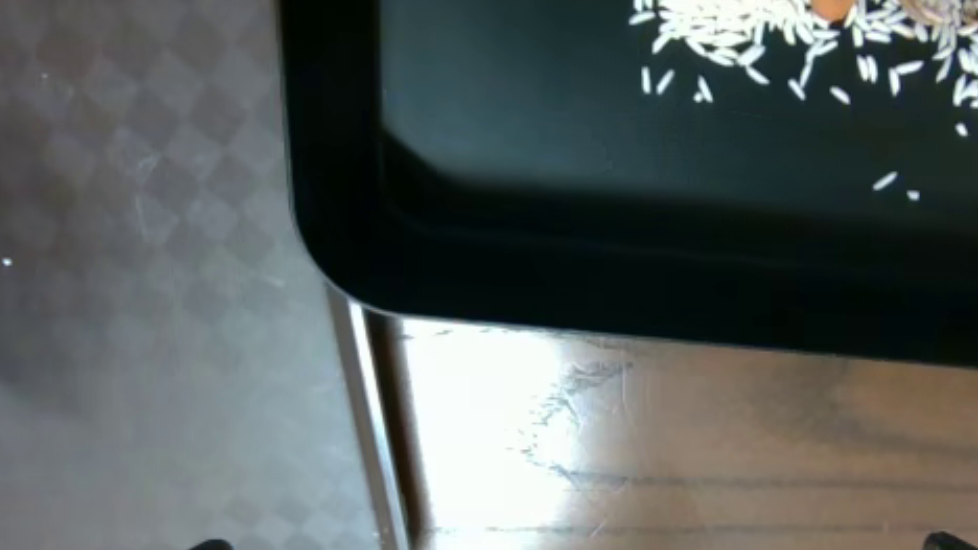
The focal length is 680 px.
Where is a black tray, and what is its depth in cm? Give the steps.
Pixel: (525, 195)
Opposite edges: (744, 344), (772, 45)
Apparent span = sqrt((772 - 744)^2 + (344 - 45)^2) = 300 px
True span ≈ 7.7 cm
Depth = focal length * true span / apparent span = 680 * 7.7 / 300 = 17.5 cm
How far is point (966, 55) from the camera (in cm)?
17.0
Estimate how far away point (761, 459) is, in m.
0.233
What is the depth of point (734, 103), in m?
0.178
